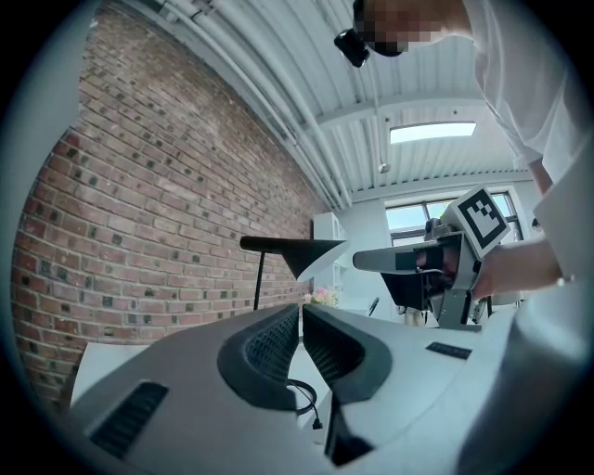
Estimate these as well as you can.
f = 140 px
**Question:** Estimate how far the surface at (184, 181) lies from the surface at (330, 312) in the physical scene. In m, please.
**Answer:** The distance is about 0.8m.

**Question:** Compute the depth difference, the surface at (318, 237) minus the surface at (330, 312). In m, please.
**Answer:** The surface at (318, 237) sits 1.6m further back.

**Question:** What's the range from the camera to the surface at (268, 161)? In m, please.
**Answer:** 1.2m.

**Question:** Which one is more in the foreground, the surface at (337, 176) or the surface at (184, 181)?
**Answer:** The surface at (184, 181) is in front.

